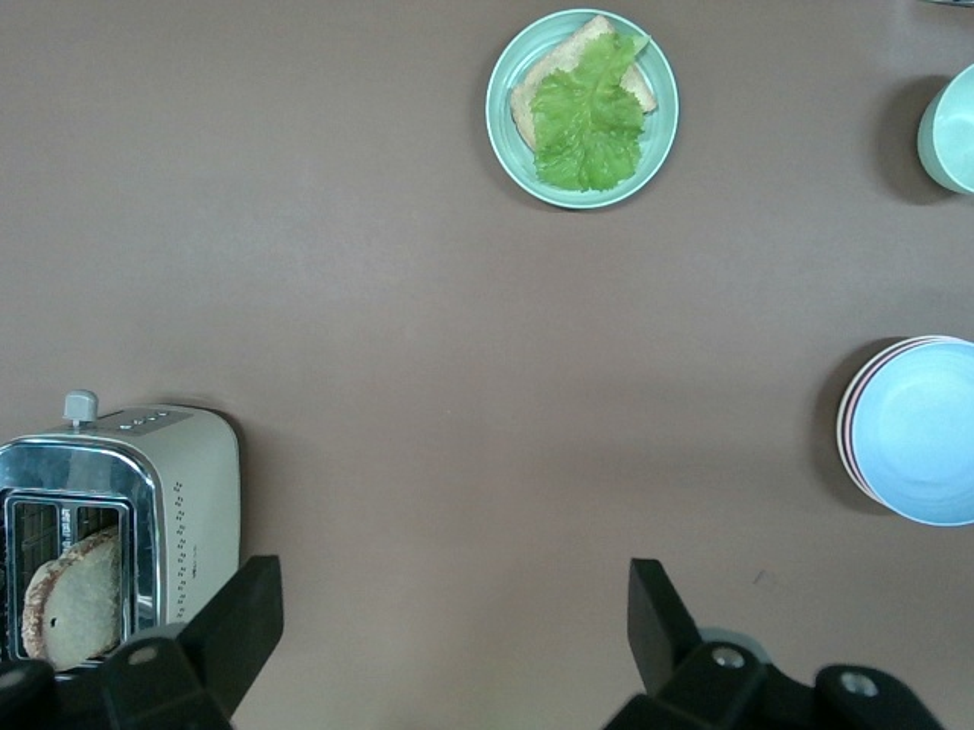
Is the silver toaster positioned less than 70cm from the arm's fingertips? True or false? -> true
